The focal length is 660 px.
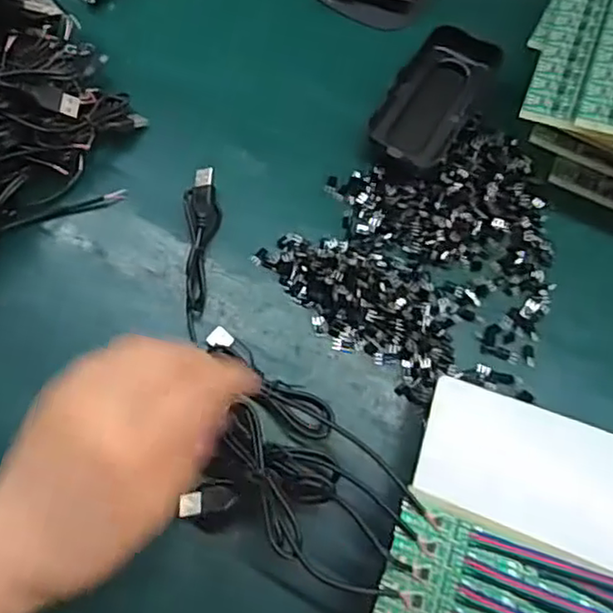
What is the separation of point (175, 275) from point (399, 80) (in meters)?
0.197

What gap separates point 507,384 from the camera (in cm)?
40.2

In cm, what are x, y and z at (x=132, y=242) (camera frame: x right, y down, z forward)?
(-11.0, -4.1, 39.9)

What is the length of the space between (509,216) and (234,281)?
17.6 cm

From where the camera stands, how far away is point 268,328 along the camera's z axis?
399 millimetres

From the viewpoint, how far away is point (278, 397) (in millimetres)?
373

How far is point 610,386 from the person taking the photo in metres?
0.408

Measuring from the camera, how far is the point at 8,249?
0.388 m

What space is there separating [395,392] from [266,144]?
178mm

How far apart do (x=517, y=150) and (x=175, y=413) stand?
291 mm

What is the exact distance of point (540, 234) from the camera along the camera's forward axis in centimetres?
42.7

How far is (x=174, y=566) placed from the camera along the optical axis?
0.367 meters

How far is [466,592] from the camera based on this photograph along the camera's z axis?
1.105 ft

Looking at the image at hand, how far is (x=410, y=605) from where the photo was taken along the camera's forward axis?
1.086 feet

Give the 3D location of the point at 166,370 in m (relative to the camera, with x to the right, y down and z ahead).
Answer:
(-0.061, 0.026, 0.282)

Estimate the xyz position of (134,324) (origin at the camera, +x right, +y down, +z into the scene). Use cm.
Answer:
(-10.4, 0.9, 38.9)

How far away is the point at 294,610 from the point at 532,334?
20.2 cm

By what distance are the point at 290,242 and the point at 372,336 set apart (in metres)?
0.075
